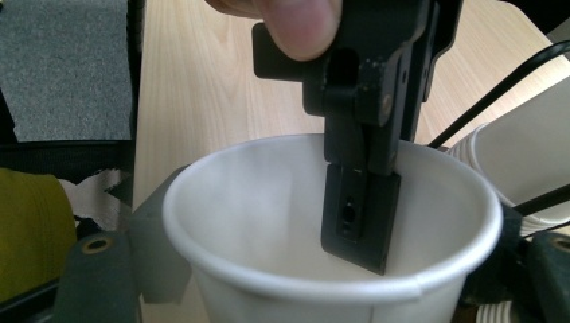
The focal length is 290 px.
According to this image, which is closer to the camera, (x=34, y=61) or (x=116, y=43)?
(x=34, y=61)

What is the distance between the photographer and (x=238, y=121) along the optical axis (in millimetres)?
237

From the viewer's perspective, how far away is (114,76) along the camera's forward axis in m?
1.051

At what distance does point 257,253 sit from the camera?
10.0 centimetres

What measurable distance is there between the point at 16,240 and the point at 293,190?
0.213 meters

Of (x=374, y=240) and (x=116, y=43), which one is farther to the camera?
(x=116, y=43)

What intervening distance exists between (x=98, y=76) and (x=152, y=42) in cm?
96.4

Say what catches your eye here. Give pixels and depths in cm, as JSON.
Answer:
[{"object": "cup", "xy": [269, 202], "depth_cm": 9.9}]

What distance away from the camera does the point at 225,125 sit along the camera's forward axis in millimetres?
232

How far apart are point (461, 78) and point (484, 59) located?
75 mm

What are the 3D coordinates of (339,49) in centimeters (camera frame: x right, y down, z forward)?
(1.3, -2.5, 6.6)

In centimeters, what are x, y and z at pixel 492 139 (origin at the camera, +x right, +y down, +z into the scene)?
(12.8, -1.3, 17.8)

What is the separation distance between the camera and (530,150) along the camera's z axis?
0.157 metres

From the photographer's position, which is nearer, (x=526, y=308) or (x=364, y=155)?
(x=526, y=308)

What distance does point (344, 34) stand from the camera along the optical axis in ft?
0.212

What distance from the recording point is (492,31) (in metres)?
0.439

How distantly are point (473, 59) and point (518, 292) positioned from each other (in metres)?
0.409

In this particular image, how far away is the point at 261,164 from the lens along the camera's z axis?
0.095 meters
